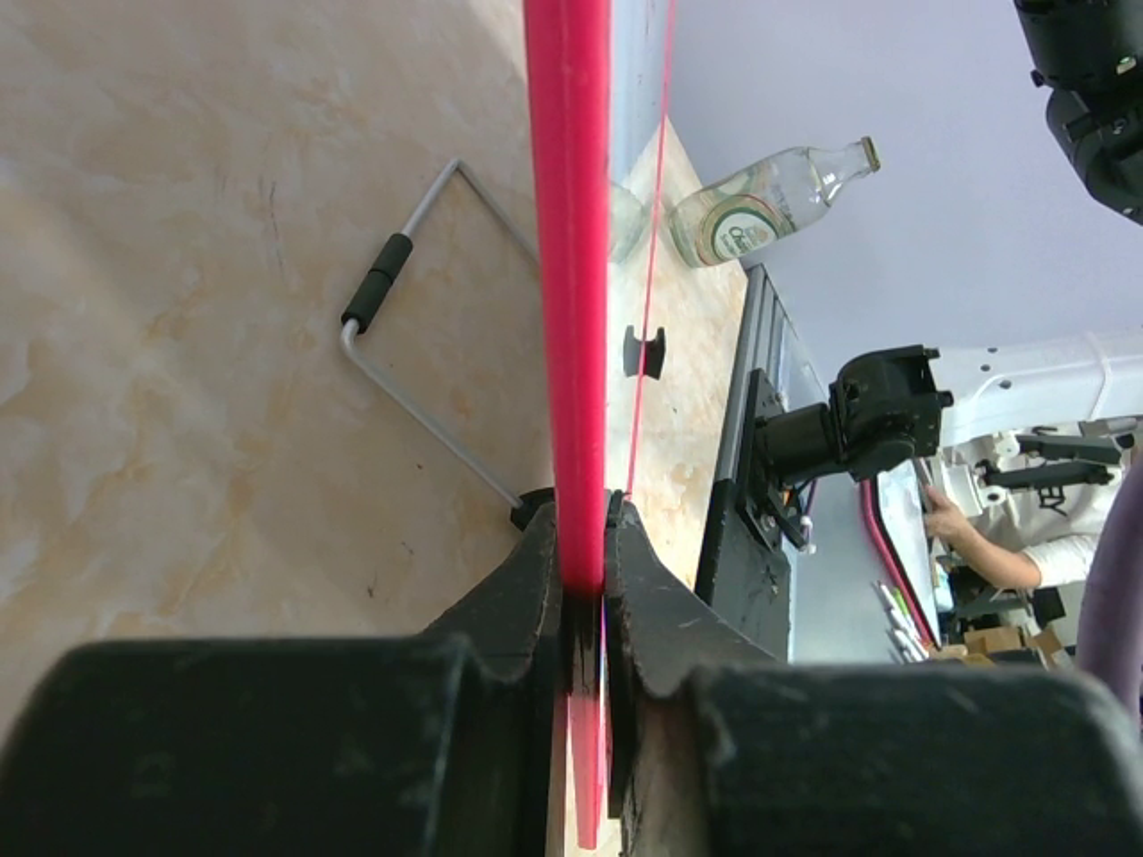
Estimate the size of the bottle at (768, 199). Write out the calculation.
Actual span ≈ 17.3 cm
Opposite edges: (676, 242), (874, 152)
Span in the image = √((874 − 676)² + (242 − 152)²) = 217 px
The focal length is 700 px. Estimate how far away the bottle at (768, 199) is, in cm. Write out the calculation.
Depth = focal length × actual span / span in the image = 700 × 17.3 / 217 = 55.8 cm
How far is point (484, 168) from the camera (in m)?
0.38
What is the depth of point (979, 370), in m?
0.51
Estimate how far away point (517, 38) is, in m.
0.46
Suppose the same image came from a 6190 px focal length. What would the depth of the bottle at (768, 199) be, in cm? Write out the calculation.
Depth = focal length × actual span / span in the image = 6190 × 17.3 / 217 = 493.5 cm
